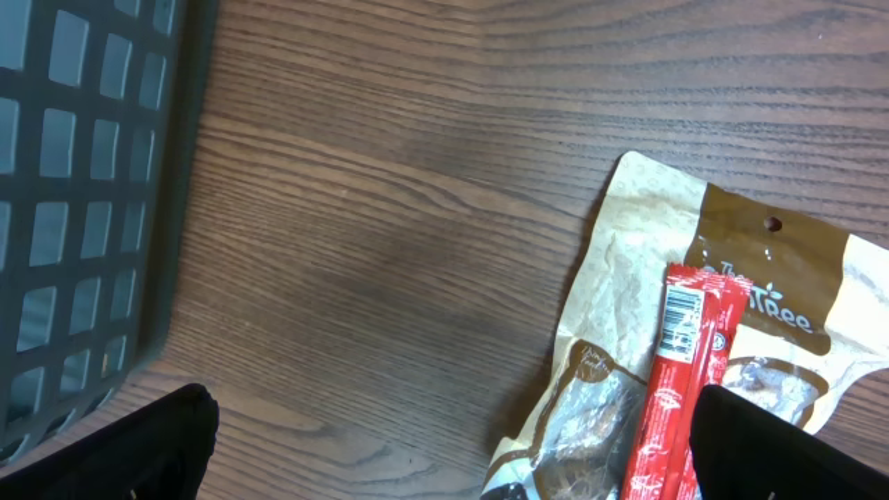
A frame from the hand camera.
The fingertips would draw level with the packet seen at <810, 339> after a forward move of 9.6 cm.
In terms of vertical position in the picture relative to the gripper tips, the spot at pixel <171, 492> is further down.
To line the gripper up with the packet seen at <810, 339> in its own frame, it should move 16.8 cm to the right and 5.4 cm down.
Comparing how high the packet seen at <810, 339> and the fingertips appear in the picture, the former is higher.
